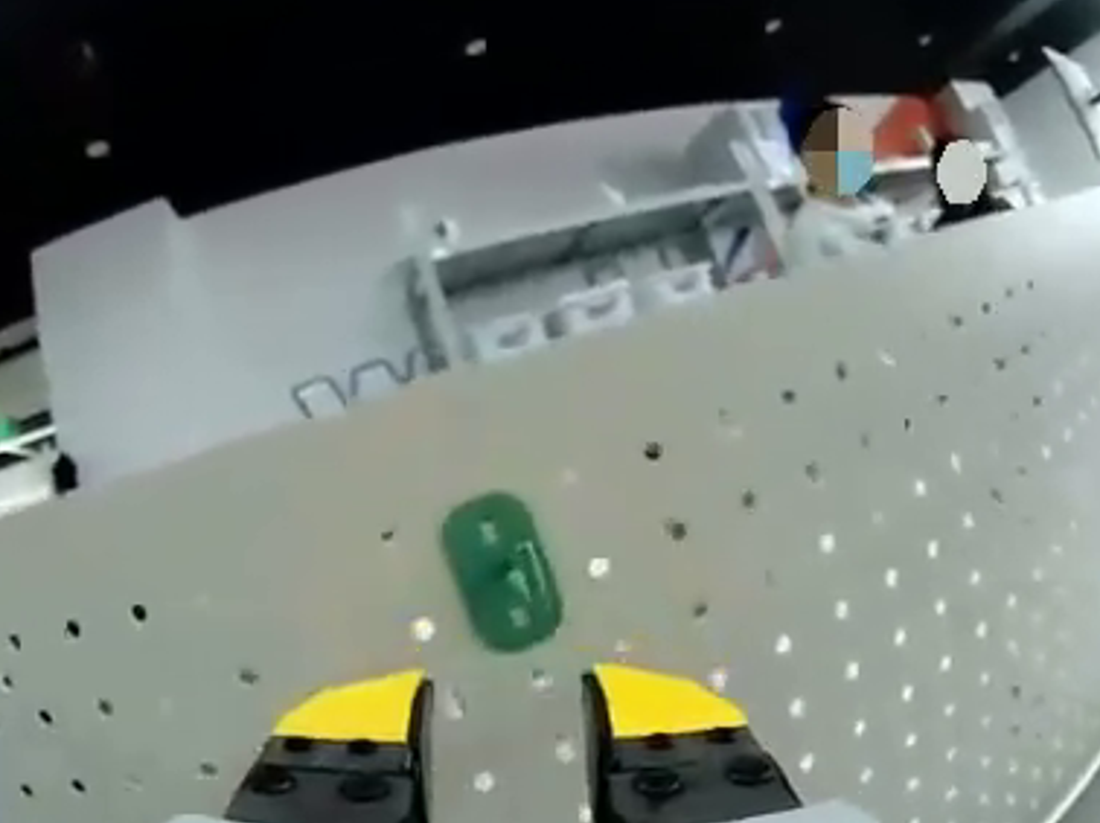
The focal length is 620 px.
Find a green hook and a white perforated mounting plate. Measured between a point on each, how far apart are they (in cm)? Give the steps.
Green hook: pixel (501, 571), depth ≈ 16.3 cm
White perforated mounting plate: pixel (865, 519), depth ≈ 18.2 cm
Offset in the image plane ≈ 12.5 cm
Depth offset = 18.2 − 16.3 = 1.9 cm
Distance = √(offset in the image plane² + depth offset²) = √(12.5² + 1.9²) = 12.6 cm
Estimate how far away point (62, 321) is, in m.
2.273
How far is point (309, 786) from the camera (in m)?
0.067
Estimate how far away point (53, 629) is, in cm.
14.0
